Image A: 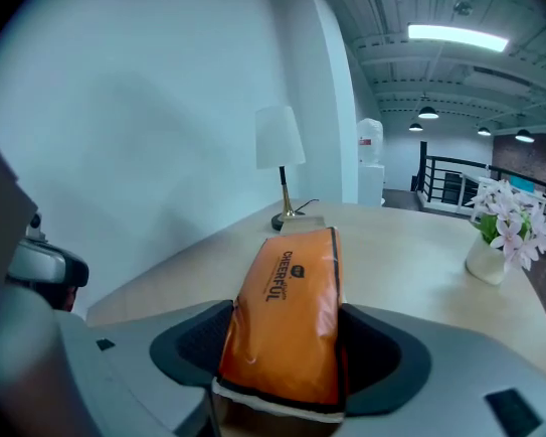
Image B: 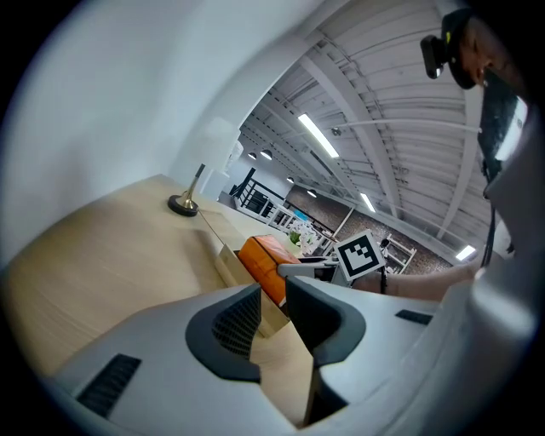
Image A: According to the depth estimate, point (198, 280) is 35 cm from the camera.
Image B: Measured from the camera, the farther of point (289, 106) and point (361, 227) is point (361, 227).
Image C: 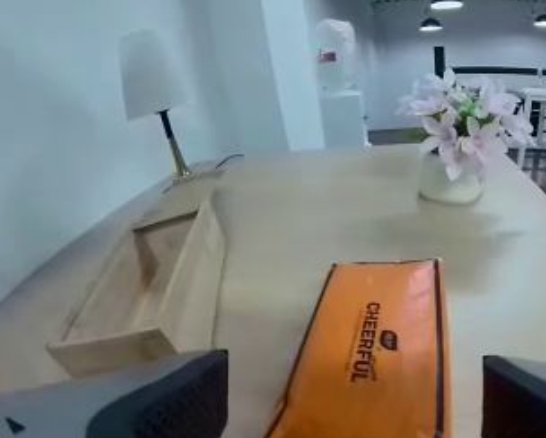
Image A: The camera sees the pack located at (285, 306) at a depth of 7 cm.
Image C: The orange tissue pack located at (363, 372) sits 12 cm from the camera.
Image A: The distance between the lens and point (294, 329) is 7 cm.
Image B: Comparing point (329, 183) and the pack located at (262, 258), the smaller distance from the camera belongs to the pack located at (262, 258).
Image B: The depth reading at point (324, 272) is 21 cm.
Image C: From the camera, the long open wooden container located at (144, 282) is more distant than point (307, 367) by 24 cm.
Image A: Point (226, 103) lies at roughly 55 cm from the camera.
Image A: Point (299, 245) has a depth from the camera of 11 cm.
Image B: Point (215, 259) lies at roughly 35 cm from the camera.
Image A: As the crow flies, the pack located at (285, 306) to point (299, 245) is 5 cm.
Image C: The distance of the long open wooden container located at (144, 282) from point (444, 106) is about 47 cm.
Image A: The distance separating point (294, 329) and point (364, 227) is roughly 46 cm.
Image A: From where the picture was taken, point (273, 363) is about 6 cm away.
